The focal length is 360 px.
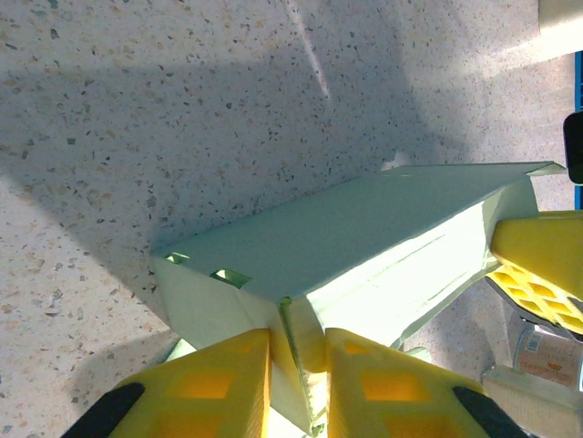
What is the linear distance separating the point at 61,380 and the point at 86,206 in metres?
0.070

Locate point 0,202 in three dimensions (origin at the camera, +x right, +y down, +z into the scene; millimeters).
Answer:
(-105, -6, 127)

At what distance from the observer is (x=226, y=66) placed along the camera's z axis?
179 mm

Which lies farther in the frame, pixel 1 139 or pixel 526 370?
pixel 526 370

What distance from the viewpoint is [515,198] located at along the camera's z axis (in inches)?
6.18

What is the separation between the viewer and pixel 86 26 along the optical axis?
0.141 meters

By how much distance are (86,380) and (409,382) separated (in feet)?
0.454

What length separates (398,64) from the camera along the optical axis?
266mm

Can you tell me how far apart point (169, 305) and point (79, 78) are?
0.101 m

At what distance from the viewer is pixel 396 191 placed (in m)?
0.181

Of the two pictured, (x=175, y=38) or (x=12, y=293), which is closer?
(x=12, y=293)

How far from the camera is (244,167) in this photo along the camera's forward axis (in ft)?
0.618

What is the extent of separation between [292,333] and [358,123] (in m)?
0.186

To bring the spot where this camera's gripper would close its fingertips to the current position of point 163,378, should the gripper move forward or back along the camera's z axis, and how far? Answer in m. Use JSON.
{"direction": "back", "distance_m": 0.028}

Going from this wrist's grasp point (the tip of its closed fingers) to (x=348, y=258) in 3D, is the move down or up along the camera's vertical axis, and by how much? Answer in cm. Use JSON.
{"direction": "up", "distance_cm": 2.2}

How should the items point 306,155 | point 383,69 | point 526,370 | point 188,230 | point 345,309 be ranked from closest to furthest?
point 345,309 < point 188,230 < point 306,155 < point 383,69 < point 526,370

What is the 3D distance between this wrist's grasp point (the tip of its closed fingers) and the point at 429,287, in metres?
0.057

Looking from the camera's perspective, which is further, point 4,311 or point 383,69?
point 383,69

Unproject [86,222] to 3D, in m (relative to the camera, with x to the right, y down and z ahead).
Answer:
(-0.084, 0.002, 0.144)

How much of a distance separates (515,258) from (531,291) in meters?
0.026

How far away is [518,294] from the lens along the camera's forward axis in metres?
0.172

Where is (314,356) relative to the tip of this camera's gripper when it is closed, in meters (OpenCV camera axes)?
(0.005, 0.001, -0.004)

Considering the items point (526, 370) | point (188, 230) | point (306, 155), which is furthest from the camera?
point (526, 370)

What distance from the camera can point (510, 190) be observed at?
154mm

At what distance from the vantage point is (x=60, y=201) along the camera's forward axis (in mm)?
138

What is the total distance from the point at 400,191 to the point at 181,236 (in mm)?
110

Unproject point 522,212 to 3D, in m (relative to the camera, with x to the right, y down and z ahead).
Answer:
(0.107, -0.003, 0.162)
